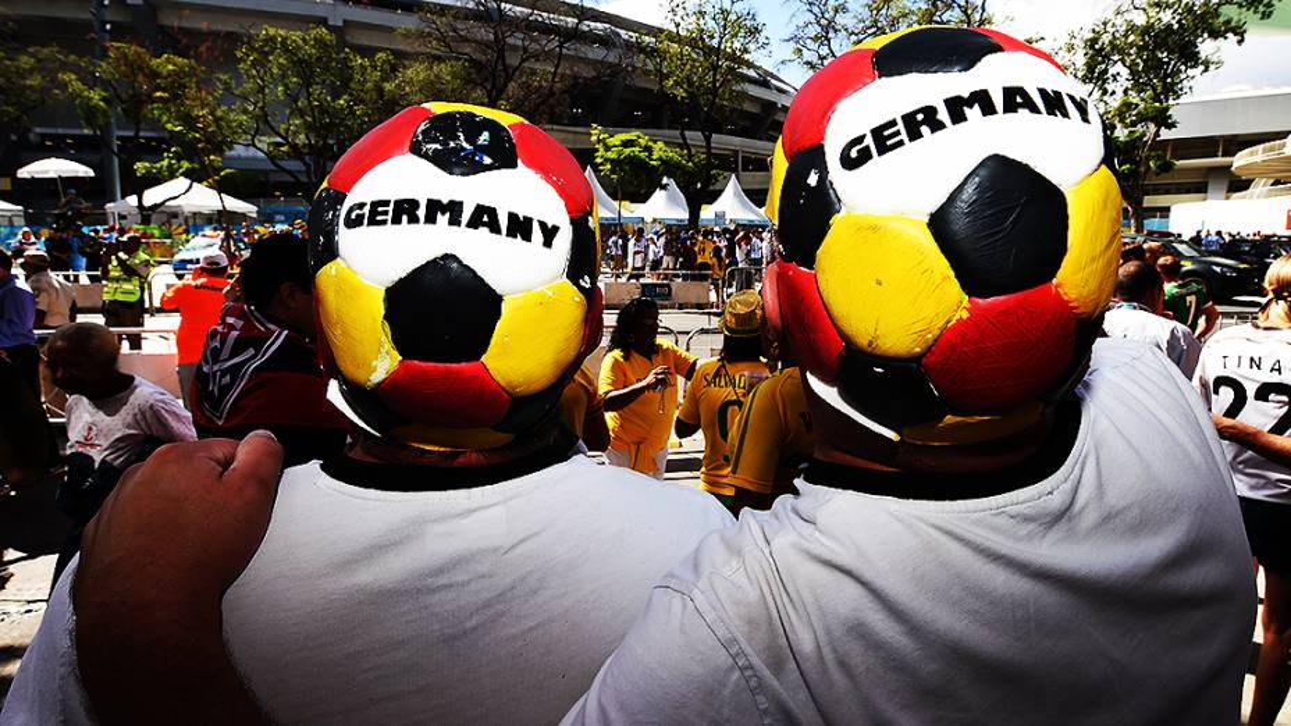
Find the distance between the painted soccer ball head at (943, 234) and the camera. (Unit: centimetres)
61.8 centimetres
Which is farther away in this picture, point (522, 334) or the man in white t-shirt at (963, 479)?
point (522, 334)
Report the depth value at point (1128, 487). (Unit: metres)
0.636 metres
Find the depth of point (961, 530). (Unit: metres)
0.602 metres
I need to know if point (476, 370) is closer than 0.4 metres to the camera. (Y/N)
N
